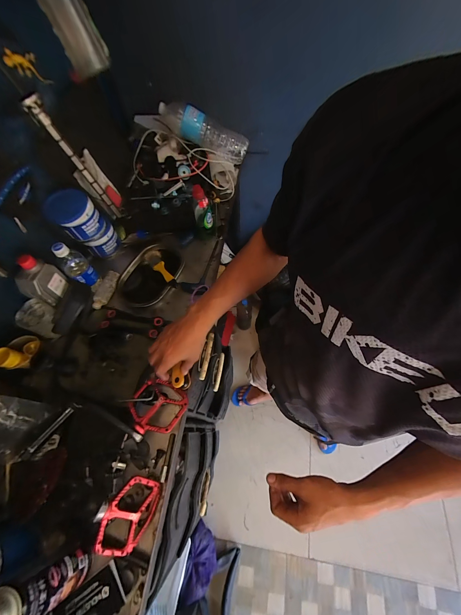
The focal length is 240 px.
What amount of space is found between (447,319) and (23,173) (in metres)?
0.729

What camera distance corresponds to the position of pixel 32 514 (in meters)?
0.416

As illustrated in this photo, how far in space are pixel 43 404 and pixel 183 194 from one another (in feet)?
2.193

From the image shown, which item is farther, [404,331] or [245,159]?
[245,159]

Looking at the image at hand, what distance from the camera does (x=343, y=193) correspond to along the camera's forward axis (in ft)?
0.593

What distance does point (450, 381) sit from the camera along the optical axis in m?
0.183

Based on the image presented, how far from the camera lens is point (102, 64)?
39.0 centimetres

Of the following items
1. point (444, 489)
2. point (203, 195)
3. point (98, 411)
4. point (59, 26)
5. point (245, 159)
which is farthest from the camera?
point (245, 159)

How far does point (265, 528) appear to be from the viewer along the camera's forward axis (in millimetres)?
1100

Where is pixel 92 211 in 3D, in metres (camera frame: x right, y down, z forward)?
(-0.352, -0.246, 0.622)

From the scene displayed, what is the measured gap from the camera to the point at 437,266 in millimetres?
152

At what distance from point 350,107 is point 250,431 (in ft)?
4.554

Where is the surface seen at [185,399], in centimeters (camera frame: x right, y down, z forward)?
(-9.7, 19.9, 51.8)

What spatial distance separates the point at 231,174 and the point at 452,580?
1.858m

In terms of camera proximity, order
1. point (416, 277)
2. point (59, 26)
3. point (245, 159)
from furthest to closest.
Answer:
point (245, 159) → point (59, 26) → point (416, 277)

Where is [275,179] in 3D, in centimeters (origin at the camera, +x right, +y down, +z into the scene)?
(20.1, -57.1, 107.6)

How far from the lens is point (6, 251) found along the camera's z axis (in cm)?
52.5

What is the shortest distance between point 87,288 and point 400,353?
0.716 meters

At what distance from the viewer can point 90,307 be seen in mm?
661

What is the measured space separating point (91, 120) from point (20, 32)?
233mm

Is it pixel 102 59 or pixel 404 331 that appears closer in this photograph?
pixel 404 331

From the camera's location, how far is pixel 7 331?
0.534 metres

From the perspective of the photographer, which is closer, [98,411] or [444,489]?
[444,489]
